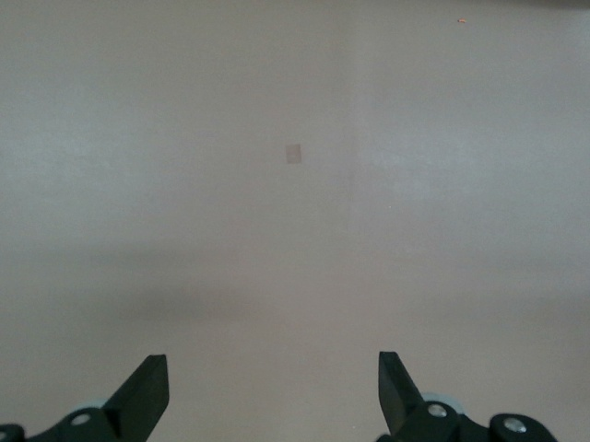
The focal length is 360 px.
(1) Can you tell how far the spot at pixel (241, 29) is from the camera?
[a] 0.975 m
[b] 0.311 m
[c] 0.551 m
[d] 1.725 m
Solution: c
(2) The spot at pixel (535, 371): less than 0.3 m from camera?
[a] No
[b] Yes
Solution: a
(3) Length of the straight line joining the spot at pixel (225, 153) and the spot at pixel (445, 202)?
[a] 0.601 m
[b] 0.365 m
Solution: b
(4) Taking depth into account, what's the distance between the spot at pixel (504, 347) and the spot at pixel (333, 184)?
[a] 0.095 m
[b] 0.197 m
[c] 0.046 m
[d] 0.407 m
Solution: d
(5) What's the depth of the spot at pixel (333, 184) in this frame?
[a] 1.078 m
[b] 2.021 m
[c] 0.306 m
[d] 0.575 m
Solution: d
